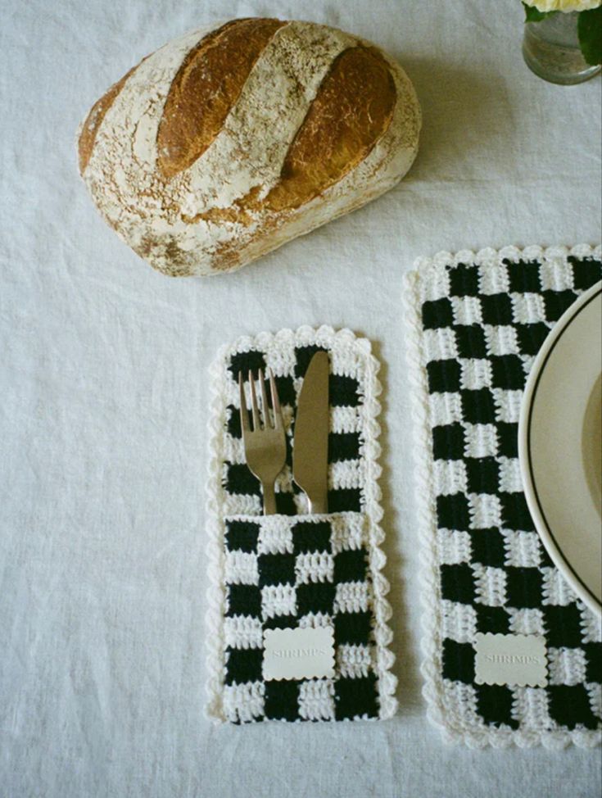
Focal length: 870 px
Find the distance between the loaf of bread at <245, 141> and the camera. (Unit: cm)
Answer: ~51.8 cm.
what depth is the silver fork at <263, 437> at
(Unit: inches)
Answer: ~21.6 in.
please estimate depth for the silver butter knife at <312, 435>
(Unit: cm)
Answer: ~54.9 cm.
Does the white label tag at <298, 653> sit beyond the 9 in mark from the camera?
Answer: Yes.
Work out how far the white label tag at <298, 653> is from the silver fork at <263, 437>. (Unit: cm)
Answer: ~13.3 cm.
